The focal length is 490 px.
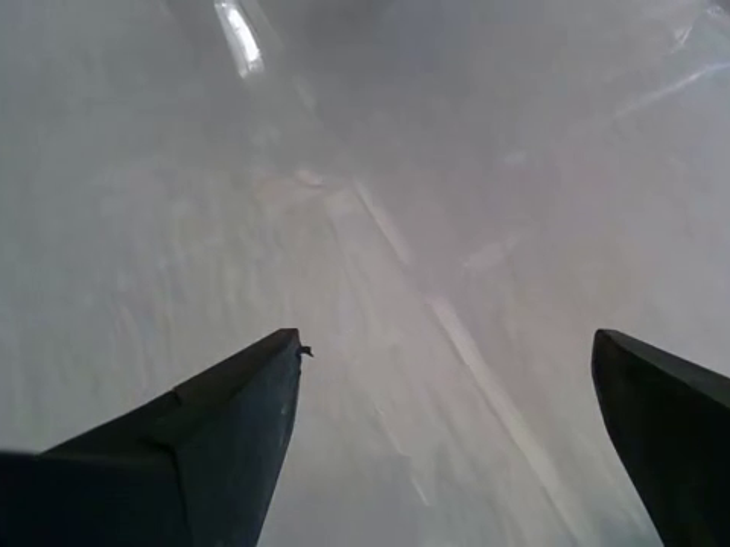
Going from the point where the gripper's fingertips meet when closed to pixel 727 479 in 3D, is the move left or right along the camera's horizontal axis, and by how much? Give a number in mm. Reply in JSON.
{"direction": "right", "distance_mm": 33}

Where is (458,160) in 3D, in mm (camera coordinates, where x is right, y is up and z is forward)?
(57, 69, 298)

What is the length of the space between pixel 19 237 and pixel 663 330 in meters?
0.356

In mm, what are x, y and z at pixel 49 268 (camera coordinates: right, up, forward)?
(-170, 3, 276)

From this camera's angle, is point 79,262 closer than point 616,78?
Yes

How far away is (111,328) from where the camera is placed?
0.261 meters

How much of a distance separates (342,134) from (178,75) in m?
0.118

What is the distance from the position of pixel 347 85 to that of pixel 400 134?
52mm

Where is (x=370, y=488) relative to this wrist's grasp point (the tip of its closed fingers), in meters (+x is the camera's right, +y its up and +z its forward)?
(-0.015, -0.081, 0.120)

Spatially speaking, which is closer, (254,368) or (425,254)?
(254,368)

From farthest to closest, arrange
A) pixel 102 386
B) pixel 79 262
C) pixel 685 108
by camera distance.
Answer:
pixel 685 108
pixel 79 262
pixel 102 386

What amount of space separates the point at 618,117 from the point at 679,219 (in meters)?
0.078

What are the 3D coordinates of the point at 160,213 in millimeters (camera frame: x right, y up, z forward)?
(-116, 34, 287)

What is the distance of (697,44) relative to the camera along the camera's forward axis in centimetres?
33.3

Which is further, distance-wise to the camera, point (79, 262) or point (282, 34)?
point (282, 34)

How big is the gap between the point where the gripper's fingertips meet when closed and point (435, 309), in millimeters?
155

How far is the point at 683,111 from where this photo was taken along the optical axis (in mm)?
311

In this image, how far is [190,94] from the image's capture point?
12.65 inches

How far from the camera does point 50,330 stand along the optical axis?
262 millimetres

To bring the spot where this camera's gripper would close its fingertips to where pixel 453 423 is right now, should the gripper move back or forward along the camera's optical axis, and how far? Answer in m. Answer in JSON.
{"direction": "forward", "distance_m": 0.131}

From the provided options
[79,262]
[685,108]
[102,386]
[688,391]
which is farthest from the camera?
[685,108]

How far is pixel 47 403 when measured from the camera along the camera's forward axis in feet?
0.812

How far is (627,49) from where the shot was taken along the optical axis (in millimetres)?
333

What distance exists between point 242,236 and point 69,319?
3.83 inches

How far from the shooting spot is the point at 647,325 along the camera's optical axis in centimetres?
25.5

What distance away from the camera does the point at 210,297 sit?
26.7 centimetres
